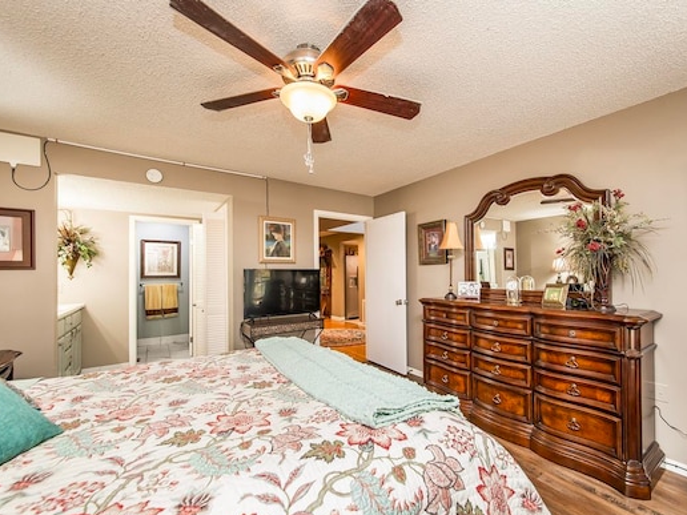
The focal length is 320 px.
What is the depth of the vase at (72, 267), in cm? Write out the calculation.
Endpoints: (76, 254), (69, 279)
True size ≈ 33.1 cm
Size in pixels = sqrt((76 - 69)^2 + (279 - 254)^2) = 26 px
Depth = focal length * true size / size in pixels = 320 * 33.1 / 26 = 407.4 cm
